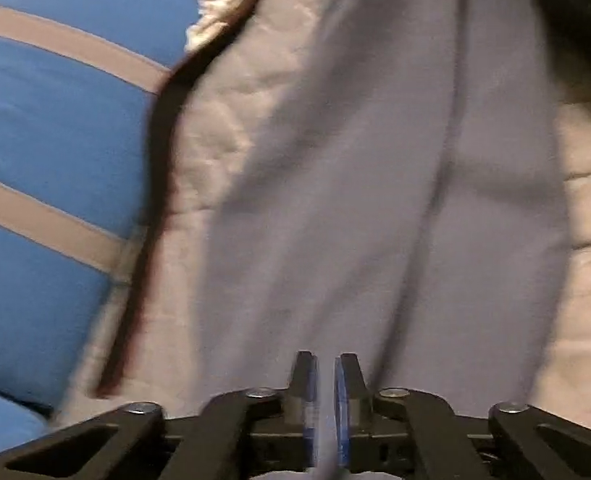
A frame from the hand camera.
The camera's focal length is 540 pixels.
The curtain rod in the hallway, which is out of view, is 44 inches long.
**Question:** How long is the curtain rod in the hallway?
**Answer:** 44 inches

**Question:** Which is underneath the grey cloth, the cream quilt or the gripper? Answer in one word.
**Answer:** Quilt

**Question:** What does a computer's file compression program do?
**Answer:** It encodes files so that they take up less storage space.

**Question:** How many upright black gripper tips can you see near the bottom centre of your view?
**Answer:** Two

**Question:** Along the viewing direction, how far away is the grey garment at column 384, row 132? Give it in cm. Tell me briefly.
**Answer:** 32.4 centimeters or so.

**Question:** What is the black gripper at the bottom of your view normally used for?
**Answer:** Grasping objects

